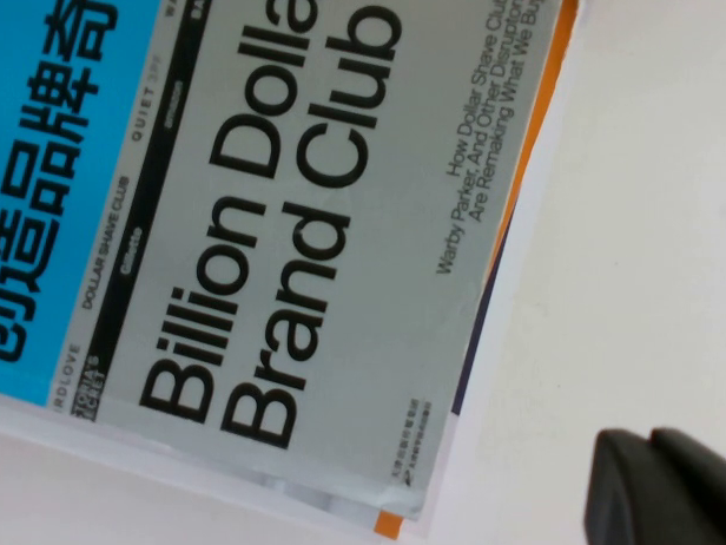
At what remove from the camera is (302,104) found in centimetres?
23.0

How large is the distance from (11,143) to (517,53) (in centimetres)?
16.9

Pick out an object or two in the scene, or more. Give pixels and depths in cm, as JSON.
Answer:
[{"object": "white table", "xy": [644, 229], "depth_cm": 29.2}]

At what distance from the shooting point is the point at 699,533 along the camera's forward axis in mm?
84

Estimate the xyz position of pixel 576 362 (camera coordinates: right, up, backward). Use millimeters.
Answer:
(86, -37, -290)

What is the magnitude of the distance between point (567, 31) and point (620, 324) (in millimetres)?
118

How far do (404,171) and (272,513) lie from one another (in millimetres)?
158

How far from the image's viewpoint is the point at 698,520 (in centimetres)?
8.7

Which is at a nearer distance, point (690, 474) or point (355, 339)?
point (690, 474)

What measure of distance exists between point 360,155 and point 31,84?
116mm

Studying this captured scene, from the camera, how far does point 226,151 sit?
0.23m

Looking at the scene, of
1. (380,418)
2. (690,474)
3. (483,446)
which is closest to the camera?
(690,474)

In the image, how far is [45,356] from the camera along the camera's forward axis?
0.23m

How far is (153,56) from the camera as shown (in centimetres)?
23.9

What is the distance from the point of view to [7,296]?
0.24 meters

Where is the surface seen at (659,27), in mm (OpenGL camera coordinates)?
(121, 100, -299)

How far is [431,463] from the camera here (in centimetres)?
21.3

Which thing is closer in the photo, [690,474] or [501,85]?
[690,474]
